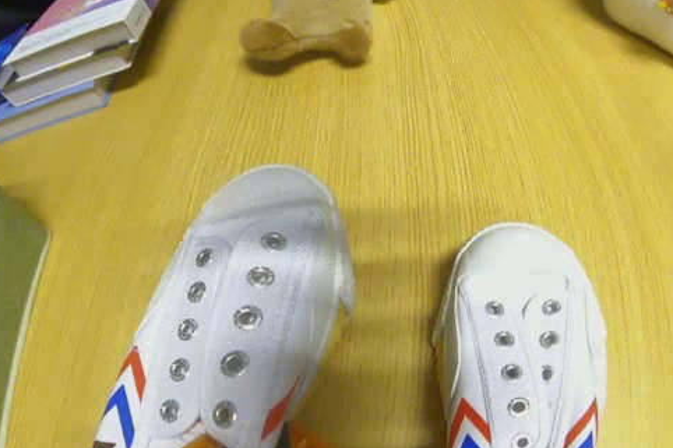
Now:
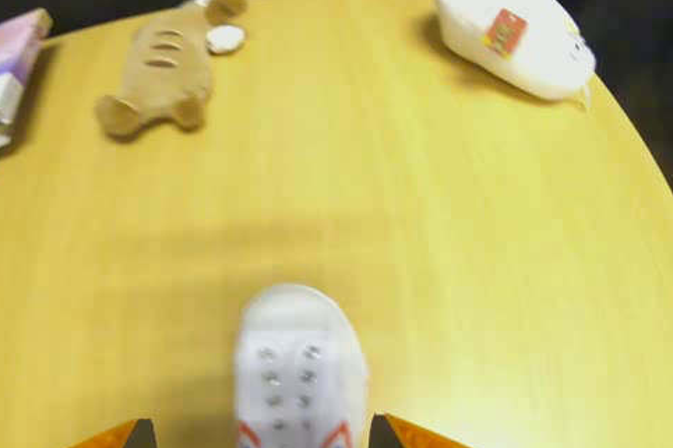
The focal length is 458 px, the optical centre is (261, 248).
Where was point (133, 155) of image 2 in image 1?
[284, 85]
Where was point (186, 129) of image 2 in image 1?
[348, 63]
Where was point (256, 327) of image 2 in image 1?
[478, 276]
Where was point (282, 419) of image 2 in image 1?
[521, 397]
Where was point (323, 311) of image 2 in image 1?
[561, 260]
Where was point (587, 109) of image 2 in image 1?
out of view
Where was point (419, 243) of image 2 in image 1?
[629, 199]
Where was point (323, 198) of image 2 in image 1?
[521, 142]
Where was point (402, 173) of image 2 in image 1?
[598, 126]
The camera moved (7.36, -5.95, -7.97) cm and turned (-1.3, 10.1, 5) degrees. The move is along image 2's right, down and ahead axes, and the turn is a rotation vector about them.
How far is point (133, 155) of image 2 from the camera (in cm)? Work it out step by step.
Match in image 1: (284, 85)
Lens distortion: too large to triangulate
Estimated depth ≈ 45.9 cm
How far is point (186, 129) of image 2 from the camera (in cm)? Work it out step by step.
Match in image 1: (348, 63)
Lens distortion: too large to triangulate
Estimated depth ≈ 46.4 cm
